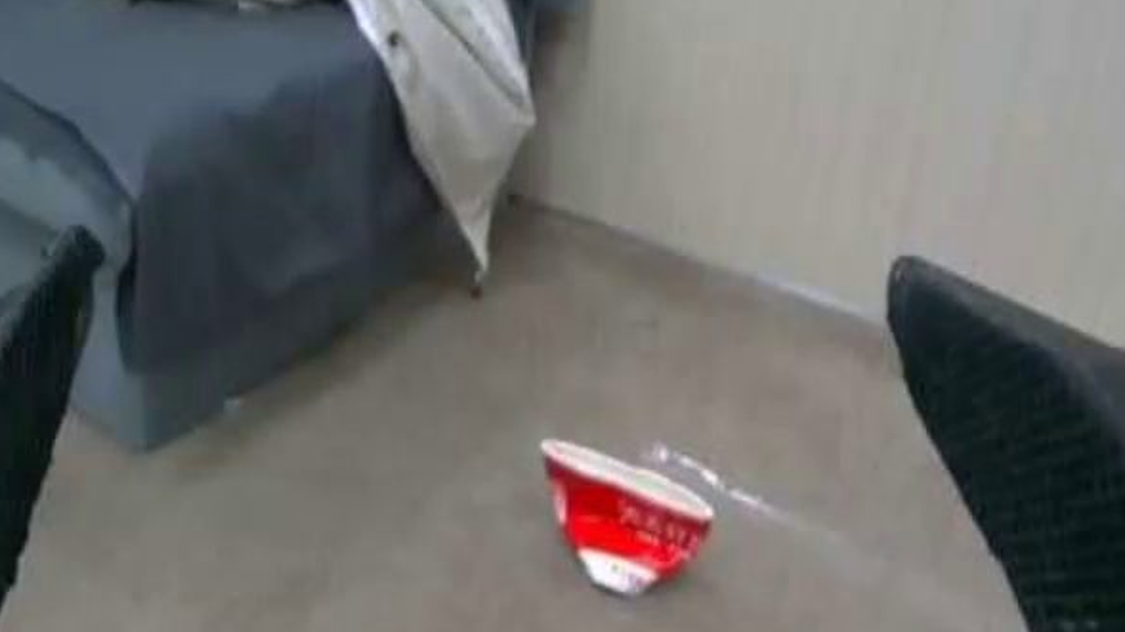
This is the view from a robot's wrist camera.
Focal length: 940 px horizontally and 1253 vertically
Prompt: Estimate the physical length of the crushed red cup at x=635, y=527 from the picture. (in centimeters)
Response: 13.0 centimeters

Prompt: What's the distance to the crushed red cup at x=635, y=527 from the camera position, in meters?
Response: 0.825 meters

